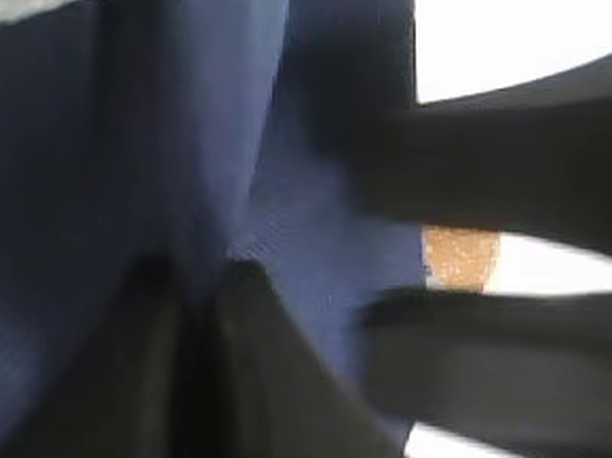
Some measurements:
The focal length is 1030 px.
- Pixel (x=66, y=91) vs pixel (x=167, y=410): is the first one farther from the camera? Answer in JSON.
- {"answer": true}
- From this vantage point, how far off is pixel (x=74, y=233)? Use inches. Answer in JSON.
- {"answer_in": 5.1}
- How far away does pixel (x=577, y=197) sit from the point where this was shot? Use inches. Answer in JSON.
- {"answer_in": 8.1}
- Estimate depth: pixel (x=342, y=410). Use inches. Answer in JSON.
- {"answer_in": 3.5}
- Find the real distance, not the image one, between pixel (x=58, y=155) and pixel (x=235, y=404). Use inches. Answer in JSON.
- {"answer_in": 2.0}
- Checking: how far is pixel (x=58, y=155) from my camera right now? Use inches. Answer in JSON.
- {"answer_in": 5.0}
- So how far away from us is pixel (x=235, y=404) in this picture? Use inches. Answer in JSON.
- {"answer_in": 3.5}
